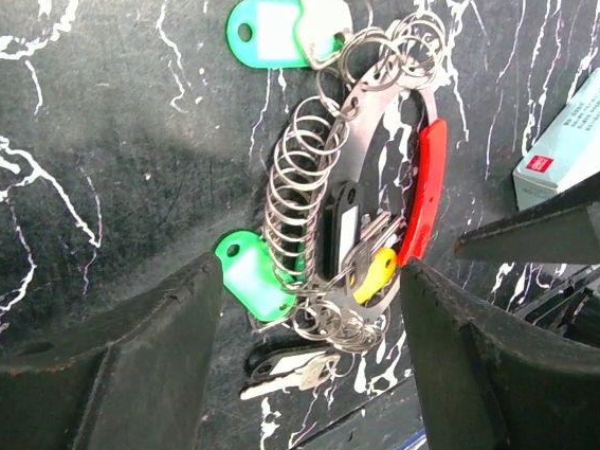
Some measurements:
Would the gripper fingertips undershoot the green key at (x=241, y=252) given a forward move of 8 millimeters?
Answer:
yes
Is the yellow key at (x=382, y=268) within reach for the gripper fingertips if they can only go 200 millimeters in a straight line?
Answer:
yes
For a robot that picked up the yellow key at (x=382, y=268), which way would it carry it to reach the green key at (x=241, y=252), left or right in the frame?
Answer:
left
